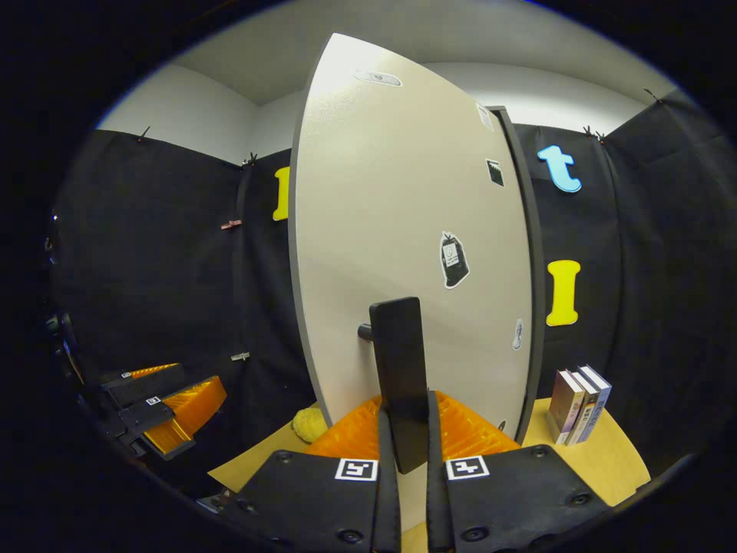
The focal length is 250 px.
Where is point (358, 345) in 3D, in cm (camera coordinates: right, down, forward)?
(-0.6, 4.4, 13.4)

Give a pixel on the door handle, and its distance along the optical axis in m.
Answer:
(399, 376), 0.115 m

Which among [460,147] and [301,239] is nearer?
[301,239]

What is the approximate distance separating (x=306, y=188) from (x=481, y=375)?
0.243 meters

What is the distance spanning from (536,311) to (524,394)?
17.5 centimetres

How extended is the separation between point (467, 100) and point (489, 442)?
42.2cm

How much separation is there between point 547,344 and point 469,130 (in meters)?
0.964

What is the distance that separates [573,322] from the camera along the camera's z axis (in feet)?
2.393

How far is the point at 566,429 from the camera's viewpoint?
363 millimetres

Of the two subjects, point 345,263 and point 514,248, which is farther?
point 514,248

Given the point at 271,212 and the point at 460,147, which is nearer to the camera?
the point at 460,147

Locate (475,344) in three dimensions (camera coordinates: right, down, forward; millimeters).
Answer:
(100, 74, 209)

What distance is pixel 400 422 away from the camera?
10.8 cm

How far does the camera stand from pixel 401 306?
12.0 centimetres

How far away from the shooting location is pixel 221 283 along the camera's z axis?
2.994 ft

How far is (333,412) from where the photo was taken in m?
0.115

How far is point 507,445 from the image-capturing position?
0.064 meters

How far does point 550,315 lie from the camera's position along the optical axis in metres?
0.768
